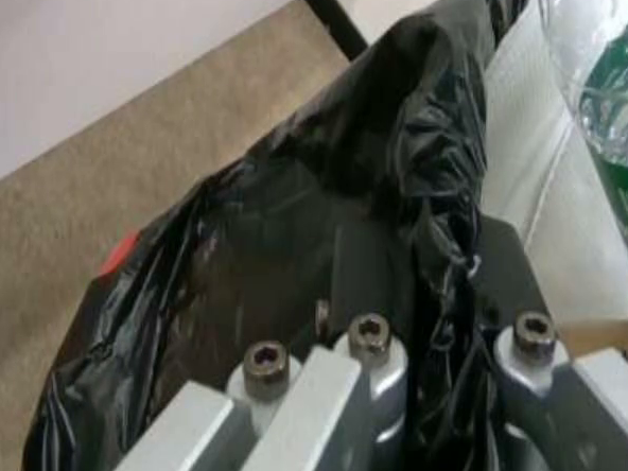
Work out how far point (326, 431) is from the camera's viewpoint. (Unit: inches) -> It's about 2.9 inches away.
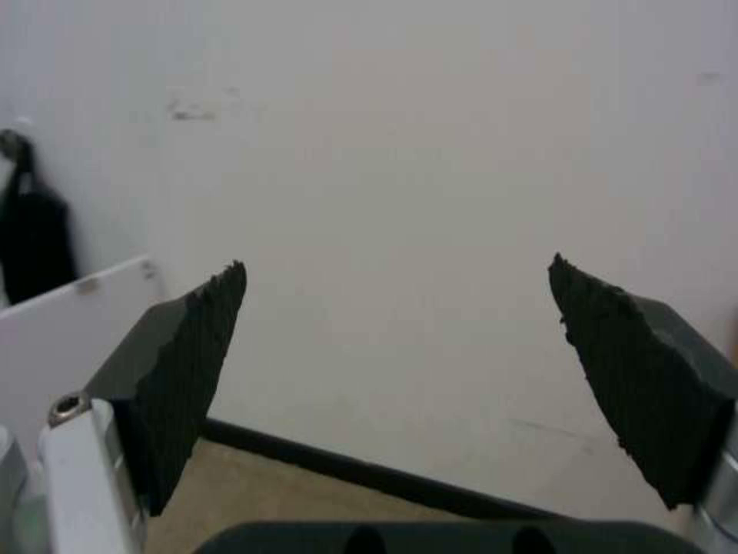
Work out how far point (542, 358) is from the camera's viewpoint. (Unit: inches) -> It's about 27.4 inches away.
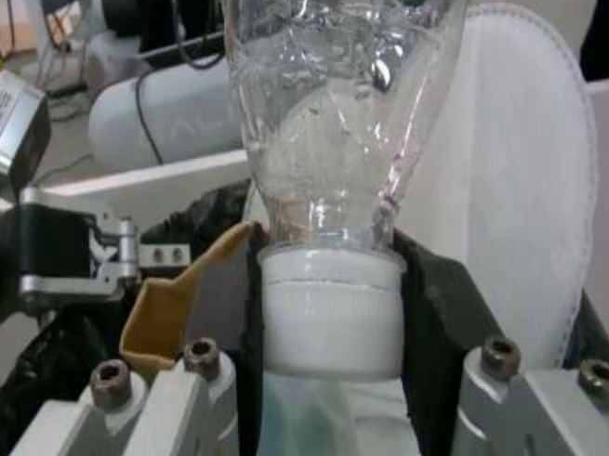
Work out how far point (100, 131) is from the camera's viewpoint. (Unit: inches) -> It's about 30.7 inches away.
